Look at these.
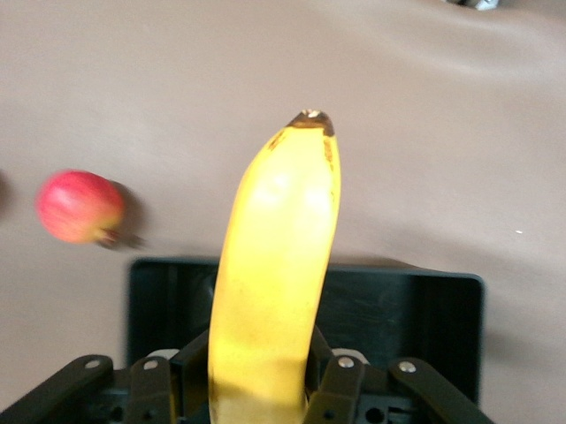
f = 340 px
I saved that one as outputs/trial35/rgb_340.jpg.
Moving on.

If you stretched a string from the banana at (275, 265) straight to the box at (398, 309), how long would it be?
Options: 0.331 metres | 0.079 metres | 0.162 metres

0.331 metres

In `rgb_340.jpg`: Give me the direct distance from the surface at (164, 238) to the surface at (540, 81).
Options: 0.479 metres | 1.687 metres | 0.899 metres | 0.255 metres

0.479 metres

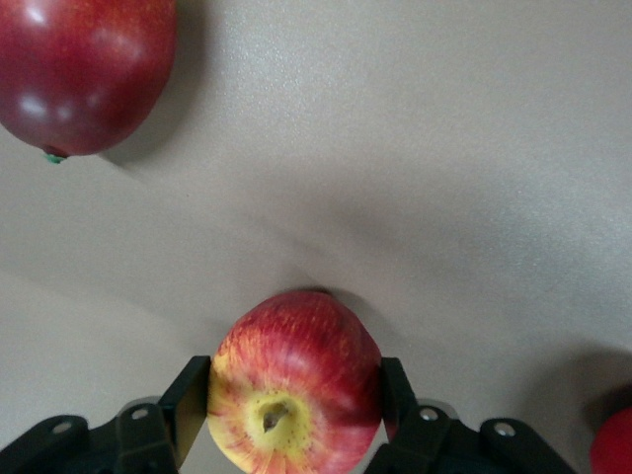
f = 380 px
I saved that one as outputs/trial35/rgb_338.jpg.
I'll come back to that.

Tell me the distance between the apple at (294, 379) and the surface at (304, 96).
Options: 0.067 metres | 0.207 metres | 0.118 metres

0.118 metres

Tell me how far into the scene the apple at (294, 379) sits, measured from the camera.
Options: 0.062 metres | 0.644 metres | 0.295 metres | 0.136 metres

0.136 metres

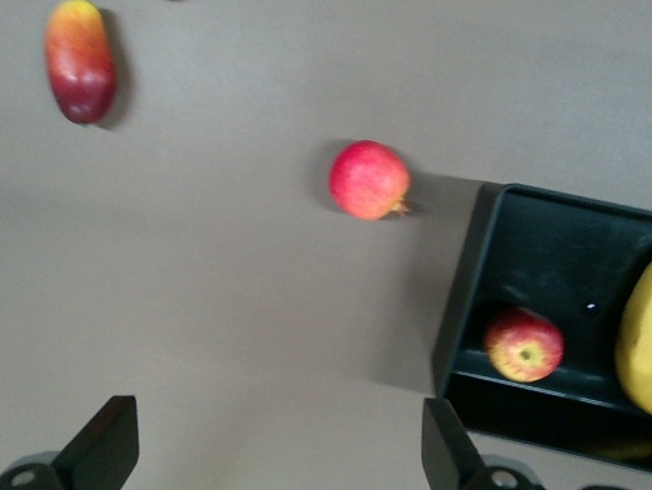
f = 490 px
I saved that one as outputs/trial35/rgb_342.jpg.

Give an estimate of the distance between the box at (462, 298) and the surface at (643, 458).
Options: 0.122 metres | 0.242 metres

0.242 metres

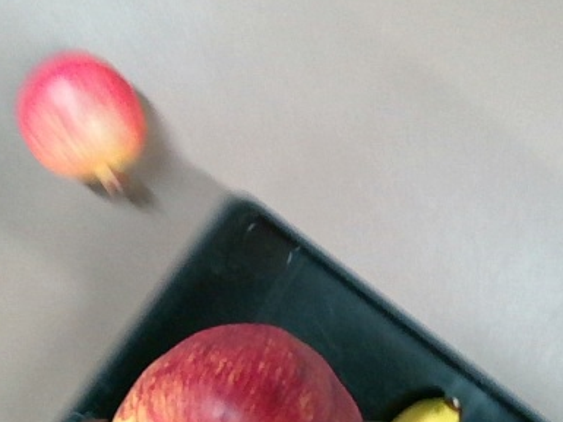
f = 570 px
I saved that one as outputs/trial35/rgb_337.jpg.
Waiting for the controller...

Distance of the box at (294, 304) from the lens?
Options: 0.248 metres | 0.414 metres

0.414 metres

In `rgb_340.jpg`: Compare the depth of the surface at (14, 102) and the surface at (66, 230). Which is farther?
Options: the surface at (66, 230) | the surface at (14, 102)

the surface at (14, 102)

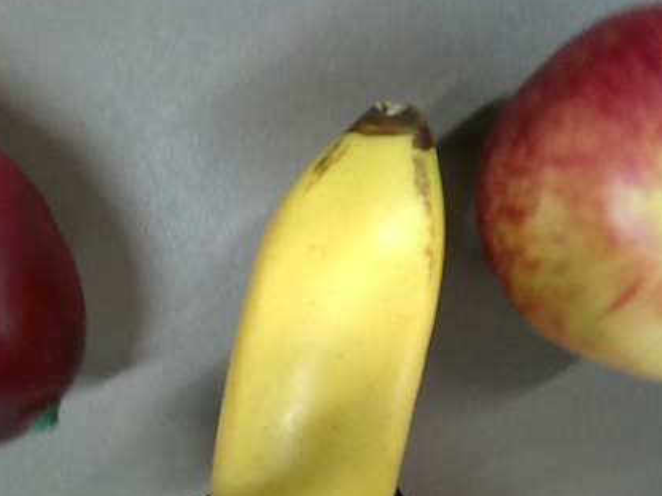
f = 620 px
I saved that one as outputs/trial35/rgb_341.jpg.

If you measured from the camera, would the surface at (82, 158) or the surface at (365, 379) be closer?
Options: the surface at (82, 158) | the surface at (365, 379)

the surface at (365, 379)

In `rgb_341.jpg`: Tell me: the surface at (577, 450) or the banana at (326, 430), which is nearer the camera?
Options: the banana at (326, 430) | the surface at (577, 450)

the banana at (326, 430)

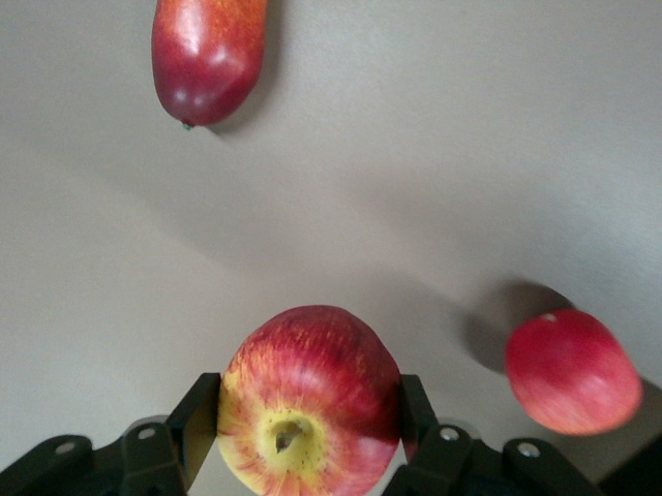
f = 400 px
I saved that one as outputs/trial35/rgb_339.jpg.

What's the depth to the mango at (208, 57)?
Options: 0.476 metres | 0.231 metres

0.231 metres

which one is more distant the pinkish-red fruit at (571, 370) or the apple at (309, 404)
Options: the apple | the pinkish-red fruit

the pinkish-red fruit

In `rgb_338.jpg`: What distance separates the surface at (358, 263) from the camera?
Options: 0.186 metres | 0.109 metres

0.186 metres

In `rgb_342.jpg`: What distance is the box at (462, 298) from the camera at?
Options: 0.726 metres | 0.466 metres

0.466 metres

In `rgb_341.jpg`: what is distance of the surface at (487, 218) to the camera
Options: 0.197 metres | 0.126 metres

0.126 metres

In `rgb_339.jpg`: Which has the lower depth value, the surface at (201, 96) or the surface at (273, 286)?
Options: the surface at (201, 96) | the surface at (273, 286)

the surface at (201, 96)

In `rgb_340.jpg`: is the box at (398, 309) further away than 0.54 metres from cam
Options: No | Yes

No

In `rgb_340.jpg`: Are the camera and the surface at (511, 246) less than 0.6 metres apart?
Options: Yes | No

Yes

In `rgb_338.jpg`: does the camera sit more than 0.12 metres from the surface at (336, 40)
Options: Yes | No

Yes

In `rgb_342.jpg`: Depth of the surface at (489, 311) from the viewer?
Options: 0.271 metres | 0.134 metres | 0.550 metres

0.550 metres

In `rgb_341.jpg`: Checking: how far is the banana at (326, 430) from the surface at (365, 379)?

0.011 metres.

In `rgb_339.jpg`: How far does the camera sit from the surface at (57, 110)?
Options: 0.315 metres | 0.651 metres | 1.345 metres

0.315 metres

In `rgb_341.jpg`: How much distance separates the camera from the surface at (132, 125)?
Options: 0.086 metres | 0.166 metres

0.166 metres

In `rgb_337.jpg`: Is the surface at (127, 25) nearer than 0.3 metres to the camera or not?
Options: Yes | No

No

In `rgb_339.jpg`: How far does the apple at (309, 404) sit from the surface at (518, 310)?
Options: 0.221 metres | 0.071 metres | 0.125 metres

0.221 metres

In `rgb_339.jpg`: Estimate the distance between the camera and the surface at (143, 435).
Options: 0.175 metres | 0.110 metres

0.110 metres

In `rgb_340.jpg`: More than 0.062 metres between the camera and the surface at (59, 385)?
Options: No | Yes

Yes

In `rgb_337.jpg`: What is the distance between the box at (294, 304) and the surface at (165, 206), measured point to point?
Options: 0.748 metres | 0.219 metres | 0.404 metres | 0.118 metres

0.118 metres

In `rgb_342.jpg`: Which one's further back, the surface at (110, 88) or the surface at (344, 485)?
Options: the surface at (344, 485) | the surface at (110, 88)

the surface at (344, 485)

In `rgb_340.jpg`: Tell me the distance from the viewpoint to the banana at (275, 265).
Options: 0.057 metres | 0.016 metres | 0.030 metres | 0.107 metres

0.107 metres

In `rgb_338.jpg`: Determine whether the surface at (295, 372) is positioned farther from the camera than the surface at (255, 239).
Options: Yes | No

No

